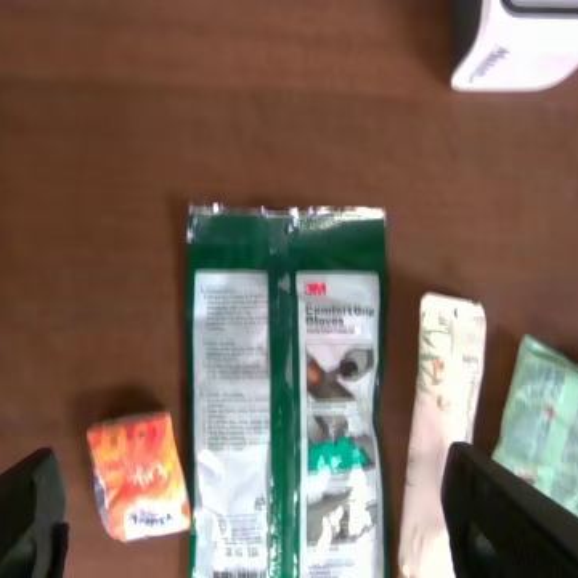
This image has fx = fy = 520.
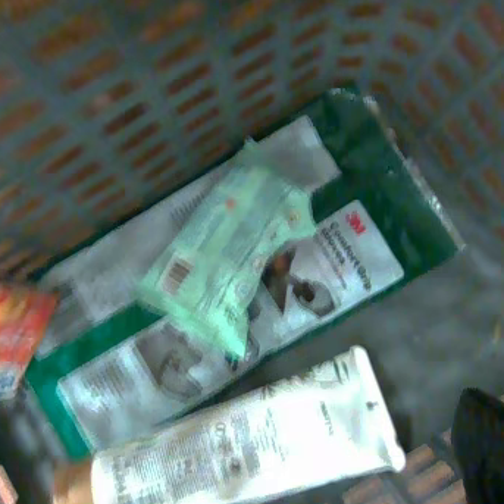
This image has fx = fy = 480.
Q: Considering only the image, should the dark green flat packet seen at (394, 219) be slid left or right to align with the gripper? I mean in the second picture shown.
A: left
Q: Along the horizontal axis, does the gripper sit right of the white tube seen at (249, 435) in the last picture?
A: no
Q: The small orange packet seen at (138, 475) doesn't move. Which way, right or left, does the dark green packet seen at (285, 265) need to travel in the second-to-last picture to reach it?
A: left
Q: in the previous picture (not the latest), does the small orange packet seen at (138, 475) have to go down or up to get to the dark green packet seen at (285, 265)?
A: up
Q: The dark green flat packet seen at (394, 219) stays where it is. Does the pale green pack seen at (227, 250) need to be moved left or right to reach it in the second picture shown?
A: right
